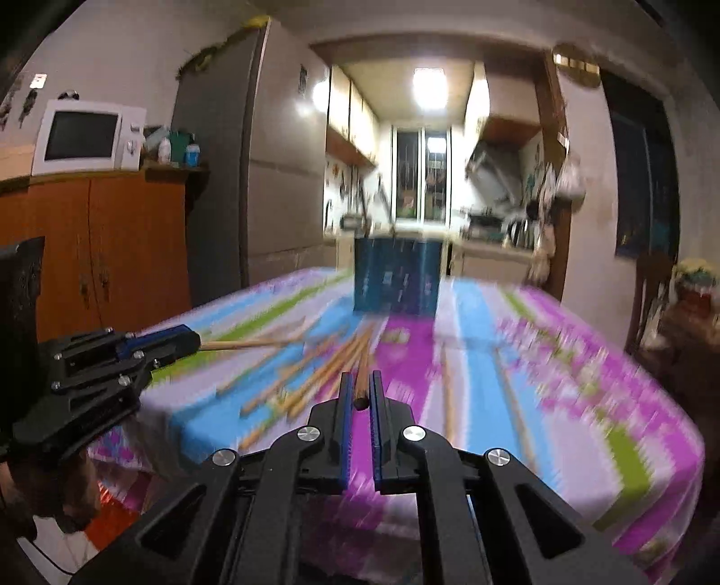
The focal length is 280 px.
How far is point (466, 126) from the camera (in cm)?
241.0
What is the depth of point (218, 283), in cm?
99.0
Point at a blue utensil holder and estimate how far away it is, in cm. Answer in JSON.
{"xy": [396, 277], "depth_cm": 44.7}
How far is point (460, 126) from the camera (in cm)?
287.6
